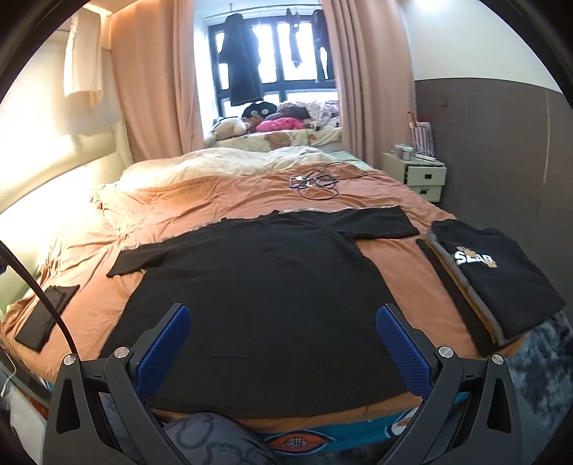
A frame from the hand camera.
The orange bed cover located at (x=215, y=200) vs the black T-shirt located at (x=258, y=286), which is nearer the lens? The black T-shirt.
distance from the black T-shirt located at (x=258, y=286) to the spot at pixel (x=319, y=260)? Around 0.139 metres.
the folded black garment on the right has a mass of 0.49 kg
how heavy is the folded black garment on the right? it has a mass of 0.49 kg.
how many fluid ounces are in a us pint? 16 fluid ounces
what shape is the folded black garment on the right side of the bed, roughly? it's roughly rectangular.
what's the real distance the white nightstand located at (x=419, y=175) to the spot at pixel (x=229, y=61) Around 1.867 metres.
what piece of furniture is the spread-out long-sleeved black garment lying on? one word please bed
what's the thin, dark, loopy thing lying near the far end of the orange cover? it looks like a coiled cable.
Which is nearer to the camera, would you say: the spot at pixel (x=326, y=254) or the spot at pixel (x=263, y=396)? The spot at pixel (x=263, y=396).
